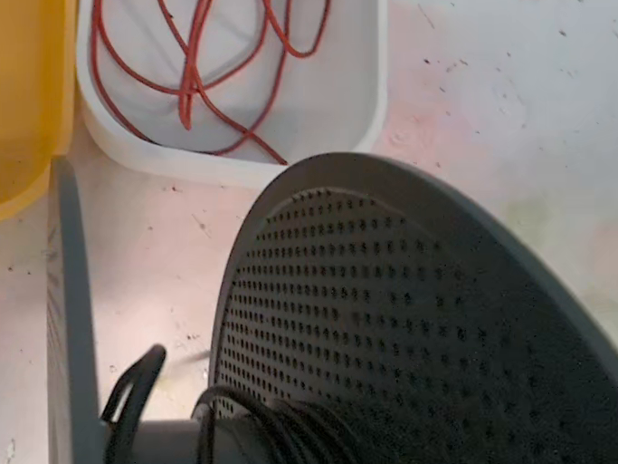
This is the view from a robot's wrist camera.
Question: Tell me the depth offset from the point at column 15, row 32 to the point at column 200, row 32.
Answer: It's 53 mm farther away.

Question: Find the distance between the point at column 251, row 414 and the point at column 15, row 32.
Answer: Just about 274 mm.

Question: Quick one: depth of the point at column 569, row 14?
Answer: 513 mm, roughly.

Question: Between the point at column 378, row 22 and the point at column 213, row 208, how far is it?
Answer: ~129 mm

Question: Tell me which of the point at column 26, row 394 and the point at column 213, row 208 sits nearer to the lens.
Answer: The point at column 26, row 394.

Question: Find the distance between the point at column 378, row 22 and the camera.
Answer: Estimated at 357 mm.

Question: need distance the point at column 569, row 14 to the point at column 26, row 394
Answer: Around 440 mm.

Question: What's the depth to the point at column 251, row 414?
Answer: Maybe 153 mm.

